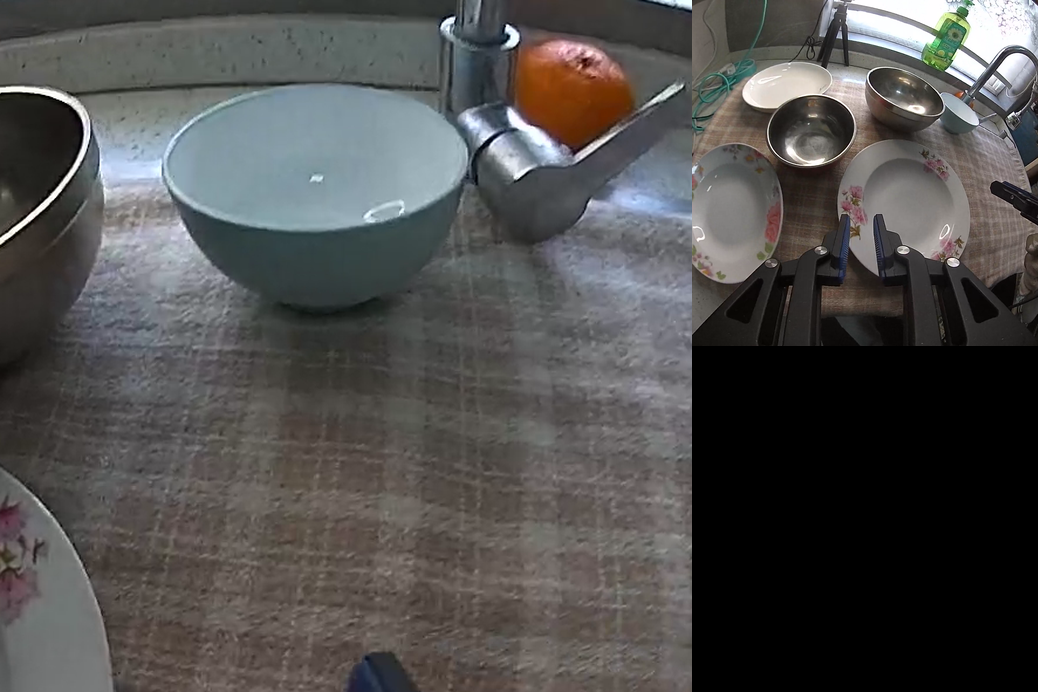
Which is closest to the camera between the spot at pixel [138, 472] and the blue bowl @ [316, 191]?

spot at pixel [138, 472]

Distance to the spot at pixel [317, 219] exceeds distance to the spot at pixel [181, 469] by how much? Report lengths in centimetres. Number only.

4.8

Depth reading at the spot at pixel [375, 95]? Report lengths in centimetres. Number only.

29.2

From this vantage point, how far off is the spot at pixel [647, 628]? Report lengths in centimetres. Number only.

20.6

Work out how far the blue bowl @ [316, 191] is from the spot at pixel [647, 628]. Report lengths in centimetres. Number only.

20.0

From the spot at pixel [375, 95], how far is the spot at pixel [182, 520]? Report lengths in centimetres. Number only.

18.8

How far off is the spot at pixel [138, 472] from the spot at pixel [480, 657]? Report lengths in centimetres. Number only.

12.8

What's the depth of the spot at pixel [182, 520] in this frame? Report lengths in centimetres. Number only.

22.3

